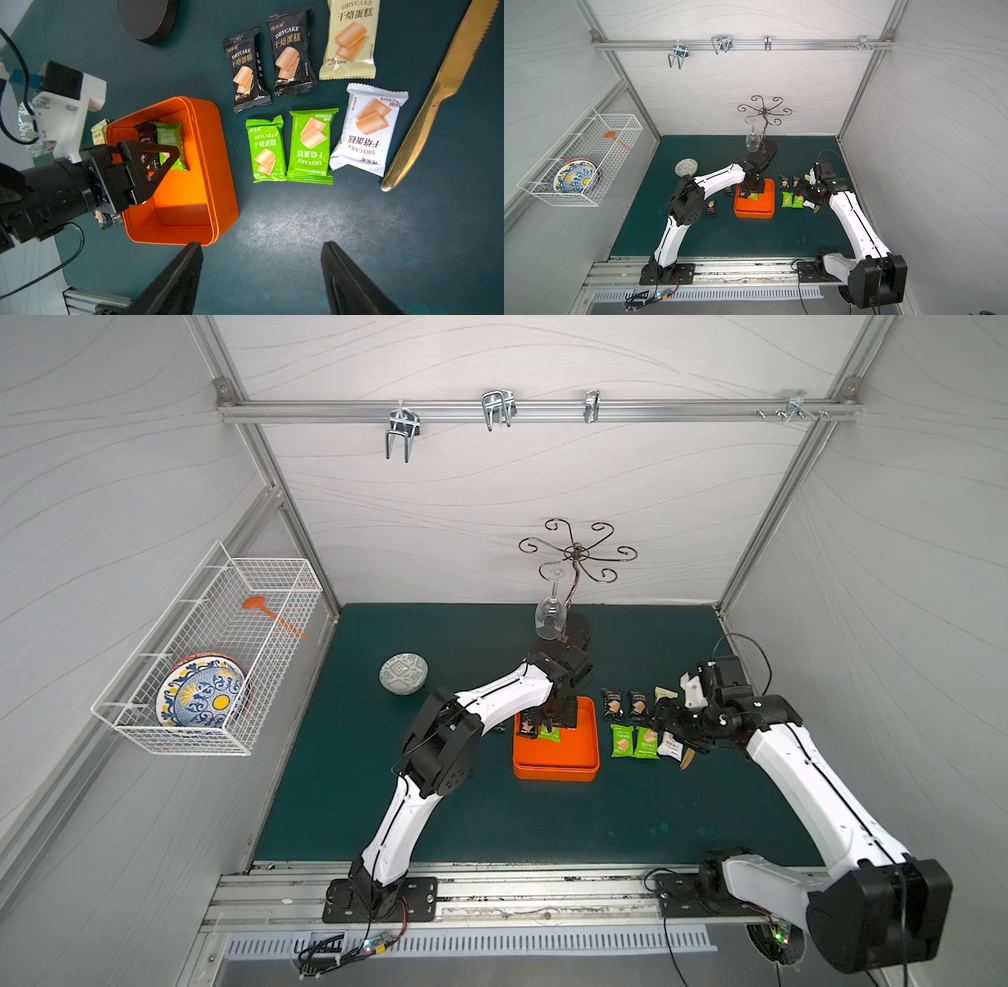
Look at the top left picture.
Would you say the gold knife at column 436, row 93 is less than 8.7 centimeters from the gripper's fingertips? Nope
